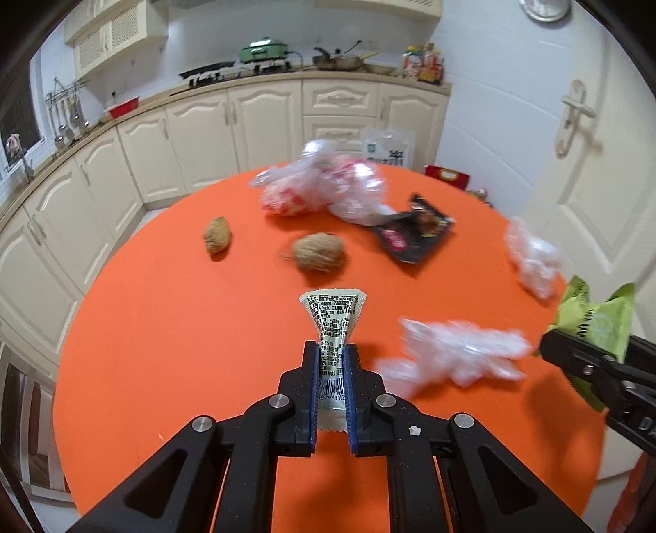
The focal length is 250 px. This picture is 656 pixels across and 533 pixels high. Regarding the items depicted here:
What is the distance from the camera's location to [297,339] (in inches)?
6.99

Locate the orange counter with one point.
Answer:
[164,328]

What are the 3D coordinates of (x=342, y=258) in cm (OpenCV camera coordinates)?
(1.2, -1.7, 22.9)

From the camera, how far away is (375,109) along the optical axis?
3.961 feet

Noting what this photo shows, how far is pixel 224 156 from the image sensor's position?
1.328 m

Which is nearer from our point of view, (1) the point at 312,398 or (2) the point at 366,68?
(1) the point at 312,398

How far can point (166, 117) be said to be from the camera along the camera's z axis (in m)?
1.048

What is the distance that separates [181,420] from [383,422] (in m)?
0.144

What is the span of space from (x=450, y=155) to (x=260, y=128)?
111.1 cm

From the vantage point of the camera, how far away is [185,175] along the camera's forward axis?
1372 millimetres

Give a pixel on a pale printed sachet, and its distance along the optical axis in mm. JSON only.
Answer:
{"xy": [333, 324], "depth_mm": 119}

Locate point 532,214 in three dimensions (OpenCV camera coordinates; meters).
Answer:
(0.685, -0.211, 0.643)

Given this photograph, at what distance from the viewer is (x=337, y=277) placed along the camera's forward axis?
0.216m

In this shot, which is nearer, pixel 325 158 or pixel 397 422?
pixel 397 422

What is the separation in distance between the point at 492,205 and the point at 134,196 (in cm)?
210.9

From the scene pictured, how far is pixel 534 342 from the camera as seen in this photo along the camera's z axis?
6.60 inches

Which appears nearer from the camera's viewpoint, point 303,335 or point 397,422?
point 397,422

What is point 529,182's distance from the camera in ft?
2.389

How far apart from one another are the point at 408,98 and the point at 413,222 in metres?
1.371
